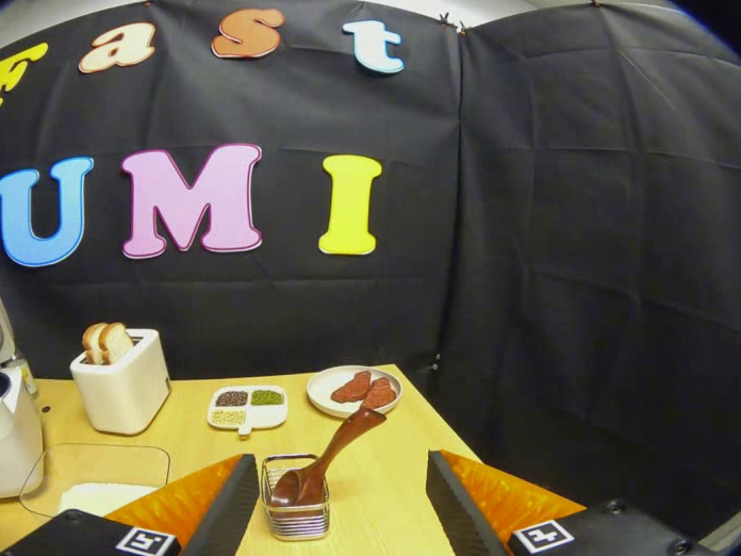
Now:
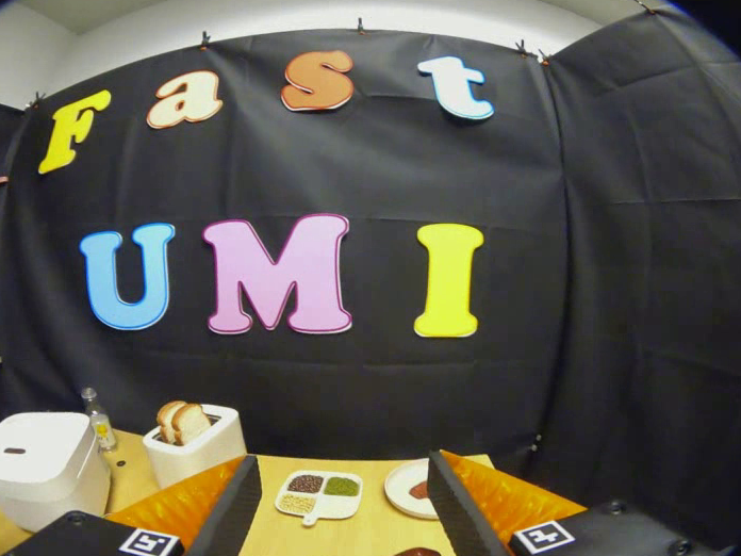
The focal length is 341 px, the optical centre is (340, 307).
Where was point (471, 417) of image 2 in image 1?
[373, 328]
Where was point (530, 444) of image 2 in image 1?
[431, 363]
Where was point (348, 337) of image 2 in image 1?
[258, 254]
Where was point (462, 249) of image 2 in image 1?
[362, 177]
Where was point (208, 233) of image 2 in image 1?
[126, 163]
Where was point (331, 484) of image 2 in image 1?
[256, 396]
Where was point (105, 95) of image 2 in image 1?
[43, 47]
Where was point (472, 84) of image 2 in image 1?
[388, 44]
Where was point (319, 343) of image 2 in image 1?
[231, 261]
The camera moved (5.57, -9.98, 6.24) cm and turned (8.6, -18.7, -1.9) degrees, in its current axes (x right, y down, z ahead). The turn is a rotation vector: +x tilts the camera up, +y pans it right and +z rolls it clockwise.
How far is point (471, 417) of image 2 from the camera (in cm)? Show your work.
In image 1: (373, 328)
Lens distortion: too large to triangulate
Depth by eye ≈ 86.5 cm
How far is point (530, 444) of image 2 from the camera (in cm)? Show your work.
In image 1: (431, 363)
Lens distortion: too large to triangulate
Depth by eye ≈ 89.2 cm
